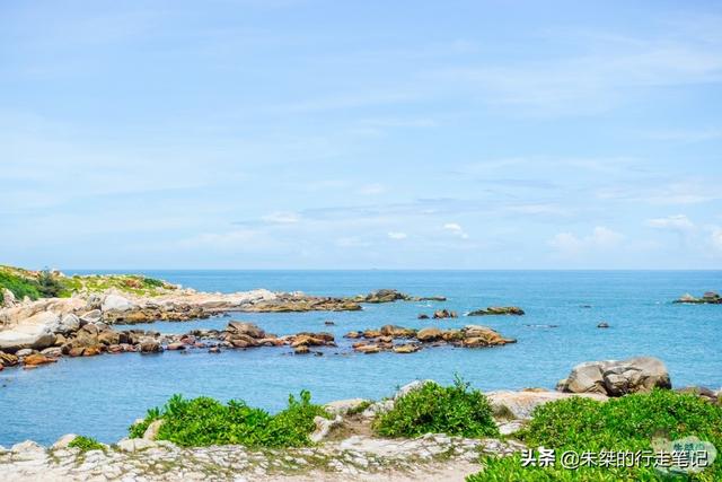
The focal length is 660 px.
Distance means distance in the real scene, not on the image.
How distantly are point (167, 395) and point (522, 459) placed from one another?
2990 centimetres

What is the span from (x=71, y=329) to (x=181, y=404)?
46934 millimetres

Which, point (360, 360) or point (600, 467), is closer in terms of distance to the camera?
point (600, 467)

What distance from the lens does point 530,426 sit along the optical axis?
14.8 meters

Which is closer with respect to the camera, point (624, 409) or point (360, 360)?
point (624, 409)

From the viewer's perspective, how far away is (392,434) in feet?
50.2

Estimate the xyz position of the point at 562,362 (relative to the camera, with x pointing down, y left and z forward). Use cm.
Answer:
(895, -1479, 4859)

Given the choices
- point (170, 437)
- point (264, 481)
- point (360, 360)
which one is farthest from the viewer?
point (360, 360)

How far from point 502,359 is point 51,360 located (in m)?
33.5

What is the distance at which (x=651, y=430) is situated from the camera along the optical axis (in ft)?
44.4

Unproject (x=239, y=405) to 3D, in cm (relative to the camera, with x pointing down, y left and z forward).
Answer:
(377, 278, 1516)

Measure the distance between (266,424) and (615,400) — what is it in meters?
8.54

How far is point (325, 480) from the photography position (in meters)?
12.0

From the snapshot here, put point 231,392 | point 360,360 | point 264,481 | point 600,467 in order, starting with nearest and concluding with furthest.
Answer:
1. point 600,467
2. point 264,481
3. point 231,392
4. point 360,360

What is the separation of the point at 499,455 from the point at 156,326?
6569 cm

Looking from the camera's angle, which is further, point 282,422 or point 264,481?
point 282,422

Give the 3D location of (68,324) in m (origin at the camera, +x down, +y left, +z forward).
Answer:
(7.23, 25.37, 57.34)

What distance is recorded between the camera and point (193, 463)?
1199 centimetres

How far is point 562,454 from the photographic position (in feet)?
34.0

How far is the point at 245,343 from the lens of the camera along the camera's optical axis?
57.6m

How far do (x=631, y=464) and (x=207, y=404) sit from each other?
9131 mm

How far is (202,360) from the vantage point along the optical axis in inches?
1986

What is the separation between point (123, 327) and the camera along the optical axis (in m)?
71.6
